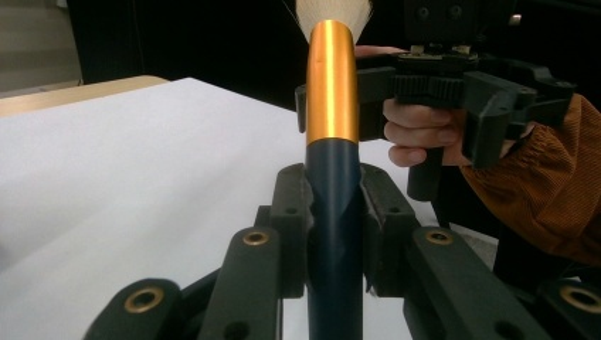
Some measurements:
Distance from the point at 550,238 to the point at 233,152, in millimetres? 351 millimetres
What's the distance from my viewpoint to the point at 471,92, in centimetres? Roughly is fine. 16 centimetres
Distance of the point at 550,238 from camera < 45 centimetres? yep
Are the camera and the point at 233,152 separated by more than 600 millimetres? nope
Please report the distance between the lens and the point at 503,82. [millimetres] 151 millimetres
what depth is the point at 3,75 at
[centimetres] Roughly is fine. 126 centimetres
